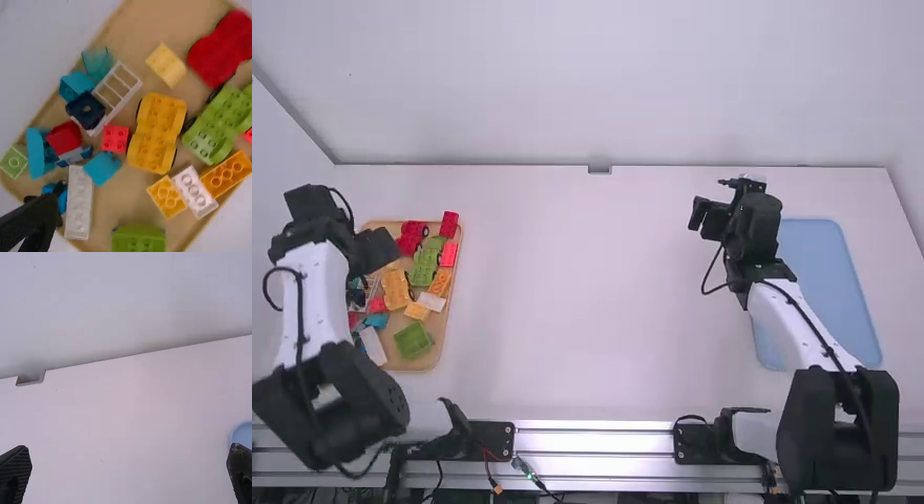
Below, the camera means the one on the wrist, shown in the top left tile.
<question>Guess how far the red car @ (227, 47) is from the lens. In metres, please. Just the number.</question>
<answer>0.249</answer>
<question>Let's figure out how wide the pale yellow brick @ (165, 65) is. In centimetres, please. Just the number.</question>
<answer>3.5</answer>
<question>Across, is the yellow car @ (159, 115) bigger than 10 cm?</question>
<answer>Nope.</answer>
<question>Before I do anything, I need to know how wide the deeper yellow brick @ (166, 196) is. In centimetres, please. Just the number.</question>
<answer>3.2</answer>
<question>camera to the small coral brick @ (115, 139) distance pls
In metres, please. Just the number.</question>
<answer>0.259</answer>
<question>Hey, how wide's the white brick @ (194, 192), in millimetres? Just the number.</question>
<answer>30</answer>
